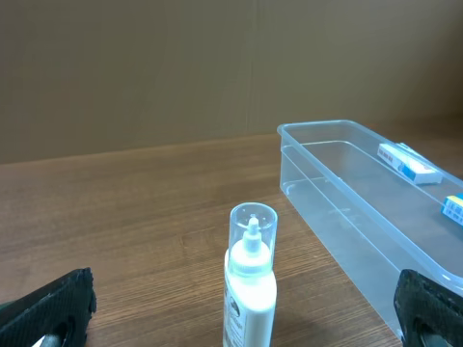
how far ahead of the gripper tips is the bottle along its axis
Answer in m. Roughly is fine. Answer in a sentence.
To be level with the bottle, the gripper must still advance 0.08 meters.
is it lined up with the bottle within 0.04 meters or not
no
